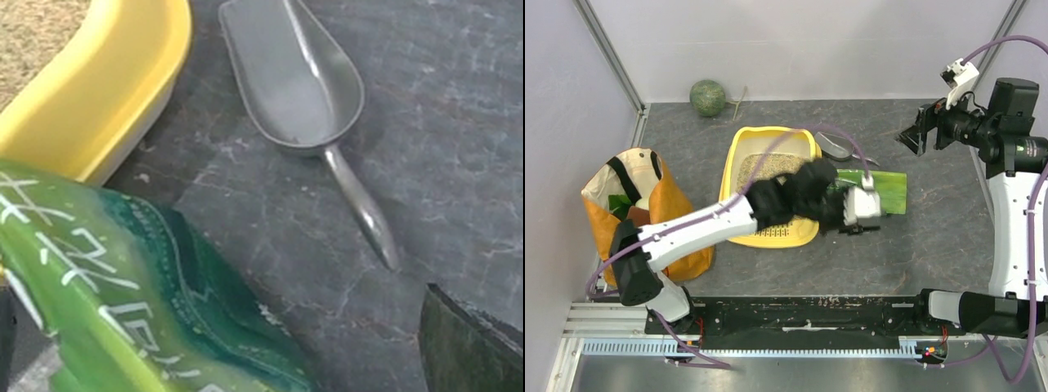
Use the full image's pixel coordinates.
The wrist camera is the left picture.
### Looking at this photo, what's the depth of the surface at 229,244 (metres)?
Its depth is about 0.522 m.

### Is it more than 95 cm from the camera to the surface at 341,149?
no

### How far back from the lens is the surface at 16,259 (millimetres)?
Maybe 329 mm.

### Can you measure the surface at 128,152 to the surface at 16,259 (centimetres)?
About 19.7 cm, straight-line.

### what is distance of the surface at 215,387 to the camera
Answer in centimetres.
It's 30.7 cm away.

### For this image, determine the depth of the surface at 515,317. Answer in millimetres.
Somewhere near 497 mm.

